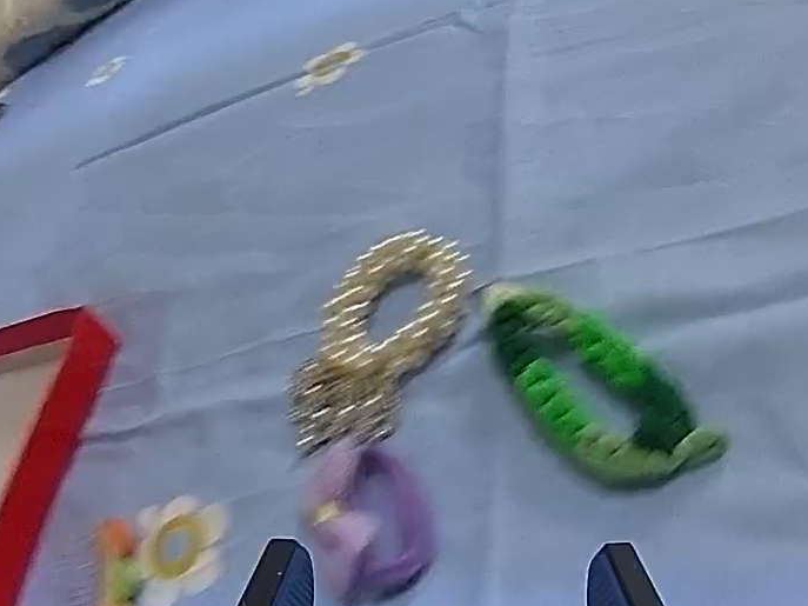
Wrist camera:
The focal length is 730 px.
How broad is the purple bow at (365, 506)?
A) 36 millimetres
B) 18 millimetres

A) 36 millimetres

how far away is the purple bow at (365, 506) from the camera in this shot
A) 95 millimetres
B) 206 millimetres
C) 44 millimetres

B) 206 millimetres

